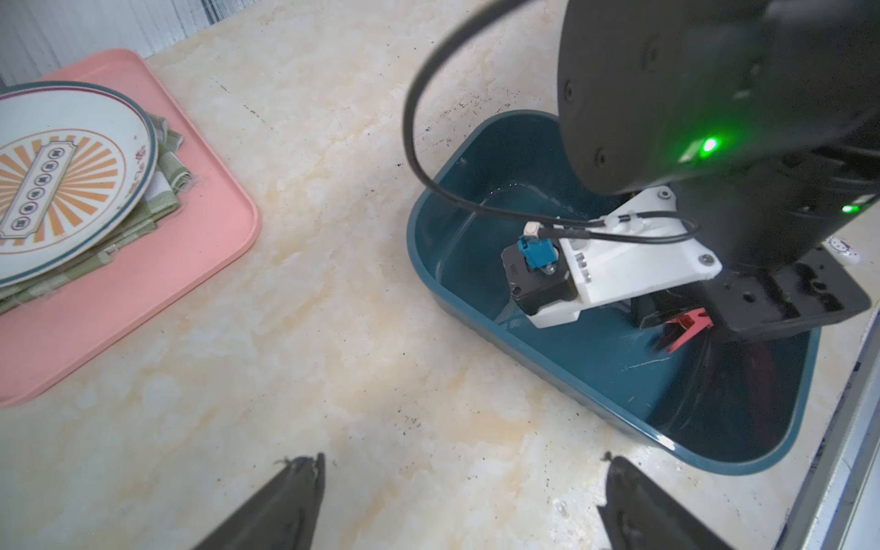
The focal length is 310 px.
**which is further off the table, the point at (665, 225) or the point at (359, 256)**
point at (665, 225)

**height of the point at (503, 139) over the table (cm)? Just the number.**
5.2

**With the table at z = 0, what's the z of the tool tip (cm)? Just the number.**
12.4

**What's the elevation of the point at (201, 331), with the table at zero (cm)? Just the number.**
0.0

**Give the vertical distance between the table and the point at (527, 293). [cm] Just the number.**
8.4

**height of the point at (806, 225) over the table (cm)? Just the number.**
13.9

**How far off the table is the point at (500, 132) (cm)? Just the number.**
5.8

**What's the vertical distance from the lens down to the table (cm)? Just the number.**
23.2

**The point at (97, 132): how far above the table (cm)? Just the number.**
1.9

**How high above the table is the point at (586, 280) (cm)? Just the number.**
9.2

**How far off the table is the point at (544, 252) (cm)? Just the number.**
9.8

